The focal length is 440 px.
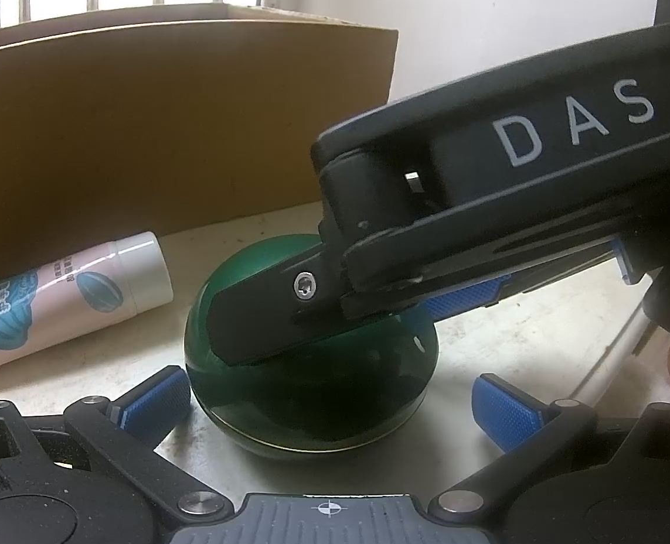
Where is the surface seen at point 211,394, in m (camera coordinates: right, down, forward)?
(-0.034, 0.034, 0.113)

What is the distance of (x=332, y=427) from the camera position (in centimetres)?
10.9

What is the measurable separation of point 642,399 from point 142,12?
484 millimetres

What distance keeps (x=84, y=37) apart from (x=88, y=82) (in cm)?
1.8

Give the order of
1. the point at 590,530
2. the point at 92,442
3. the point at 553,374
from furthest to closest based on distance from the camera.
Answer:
the point at 553,374 > the point at 92,442 > the point at 590,530

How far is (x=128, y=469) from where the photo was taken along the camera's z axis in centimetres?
6.9

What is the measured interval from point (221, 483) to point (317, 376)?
0.161 ft

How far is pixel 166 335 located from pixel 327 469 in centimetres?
8.4

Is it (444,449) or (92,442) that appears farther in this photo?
(444,449)

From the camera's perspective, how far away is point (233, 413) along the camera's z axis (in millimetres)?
110

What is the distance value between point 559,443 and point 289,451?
7.1 centimetres

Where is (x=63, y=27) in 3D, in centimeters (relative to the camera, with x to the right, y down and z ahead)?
(-24.7, -22.1, 29.1)

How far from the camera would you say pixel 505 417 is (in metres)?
0.108

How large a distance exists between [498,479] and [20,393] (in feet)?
0.533

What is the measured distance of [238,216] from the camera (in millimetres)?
225

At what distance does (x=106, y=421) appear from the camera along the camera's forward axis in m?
0.084

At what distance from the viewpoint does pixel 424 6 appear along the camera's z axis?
0.656m

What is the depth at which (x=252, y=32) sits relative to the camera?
15.9 centimetres

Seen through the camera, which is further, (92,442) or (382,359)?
(382,359)

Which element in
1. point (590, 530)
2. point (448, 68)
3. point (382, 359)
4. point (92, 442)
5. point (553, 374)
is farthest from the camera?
point (448, 68)

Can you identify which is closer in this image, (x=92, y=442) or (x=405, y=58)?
(x=92, y=442)

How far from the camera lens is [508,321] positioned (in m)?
0.198

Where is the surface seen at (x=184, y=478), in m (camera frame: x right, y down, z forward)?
(-0.027, 0.038, 0.069)
